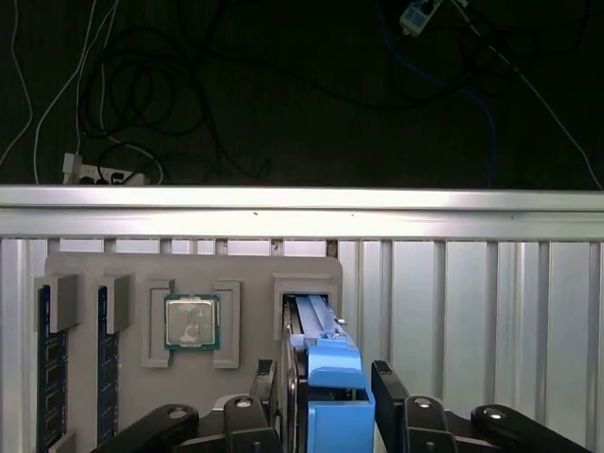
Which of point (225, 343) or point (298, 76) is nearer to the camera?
point (225, 343)

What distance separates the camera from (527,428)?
9.8cm

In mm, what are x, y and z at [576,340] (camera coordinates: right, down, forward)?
(208, 83, 280)

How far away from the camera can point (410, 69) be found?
1112 mm

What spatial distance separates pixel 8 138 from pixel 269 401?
1331 mm

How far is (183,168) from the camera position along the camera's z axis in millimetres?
1092

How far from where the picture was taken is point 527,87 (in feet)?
3.707

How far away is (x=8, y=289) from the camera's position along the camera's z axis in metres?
0.262

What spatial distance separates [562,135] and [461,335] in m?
1.165

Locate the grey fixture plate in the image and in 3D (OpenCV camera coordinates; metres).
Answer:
(123,377), at (-0.125, 0.102, 0.259)

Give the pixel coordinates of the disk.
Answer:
(321,330)

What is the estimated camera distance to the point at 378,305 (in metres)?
0.274

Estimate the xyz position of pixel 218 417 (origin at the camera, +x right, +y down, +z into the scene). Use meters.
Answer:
(-0.024, 0.053, 0.106)

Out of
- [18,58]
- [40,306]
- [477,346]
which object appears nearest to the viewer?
[40,306]

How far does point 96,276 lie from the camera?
0.844 ft

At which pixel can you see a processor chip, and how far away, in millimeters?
(192, 322), 248 millimeters

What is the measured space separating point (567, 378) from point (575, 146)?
1.141m

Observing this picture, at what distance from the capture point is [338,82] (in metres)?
1.104

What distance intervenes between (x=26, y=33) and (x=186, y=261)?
4.107ft

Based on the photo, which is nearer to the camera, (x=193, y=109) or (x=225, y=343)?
(x=225, y=343)
